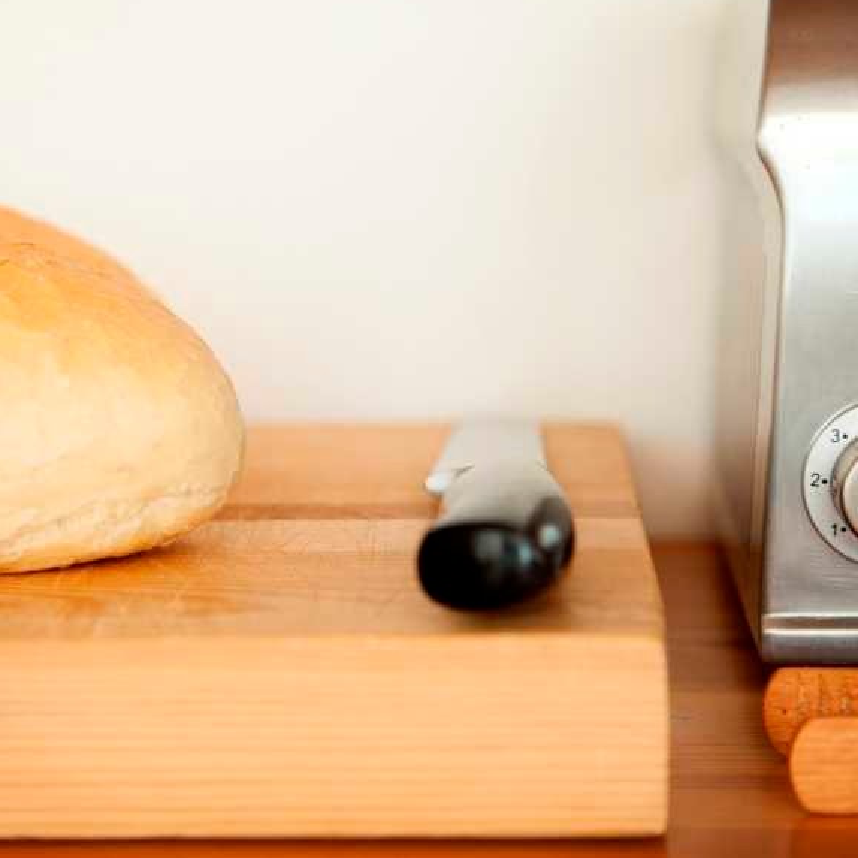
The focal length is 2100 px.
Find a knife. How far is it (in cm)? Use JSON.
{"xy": [495, 519], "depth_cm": 46.0}
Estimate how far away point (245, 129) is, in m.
0.69
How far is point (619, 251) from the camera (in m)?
0.68
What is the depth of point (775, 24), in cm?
52.0
